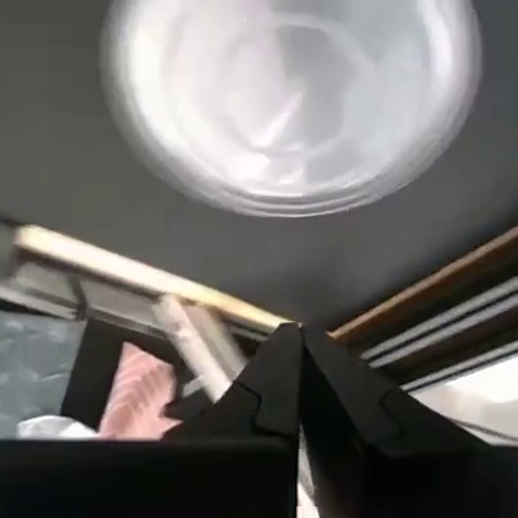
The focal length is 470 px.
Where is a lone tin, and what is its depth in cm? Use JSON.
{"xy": [292, 94], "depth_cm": 15.3}
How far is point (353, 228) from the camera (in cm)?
20.7
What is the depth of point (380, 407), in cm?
6.7
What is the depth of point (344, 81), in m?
0.148
